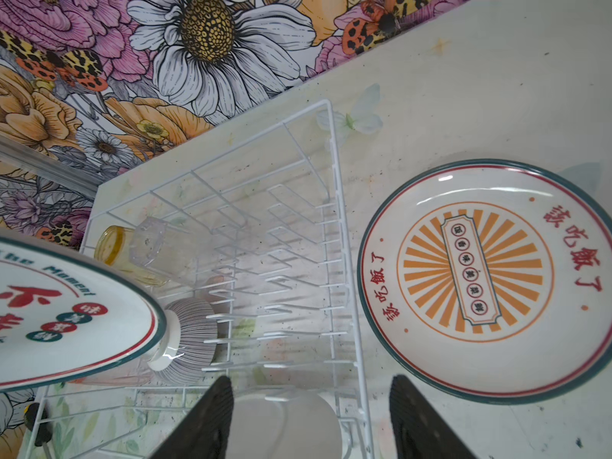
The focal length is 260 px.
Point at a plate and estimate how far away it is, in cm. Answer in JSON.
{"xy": [498, 284], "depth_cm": 22.2}
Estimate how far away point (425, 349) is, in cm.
23.0
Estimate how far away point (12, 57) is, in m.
0.45
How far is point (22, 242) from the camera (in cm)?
11.8
